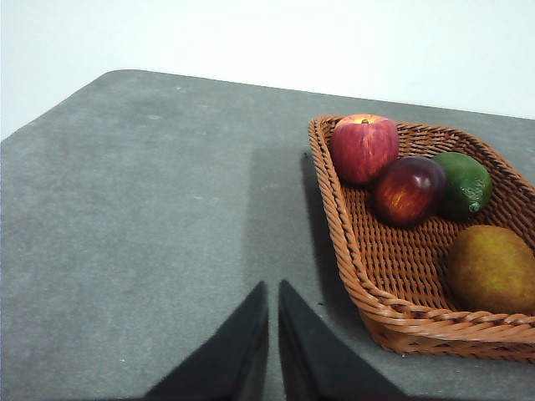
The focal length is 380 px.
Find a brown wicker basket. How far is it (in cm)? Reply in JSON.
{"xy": [351, 251], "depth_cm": 23.4}
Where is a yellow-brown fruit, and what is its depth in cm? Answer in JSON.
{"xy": [491, 266], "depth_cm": 25.1}
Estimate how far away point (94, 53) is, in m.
0.663
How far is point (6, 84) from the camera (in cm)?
67.6
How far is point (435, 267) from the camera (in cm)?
30.9
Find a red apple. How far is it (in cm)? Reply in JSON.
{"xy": [365, 147], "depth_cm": 36.5}
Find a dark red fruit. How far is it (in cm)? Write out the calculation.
Position in the image: (407, 190)
Edges: (391, 225), (425, 157)
Span in pixels = sqrt((425 - 391)^2 + (225 - 157)^2) = 76 px
True span ≈ 6.6 cm
Distance = focal length * true span / span in pixels = 380 * 6.6 / 76 = 33.0 cm
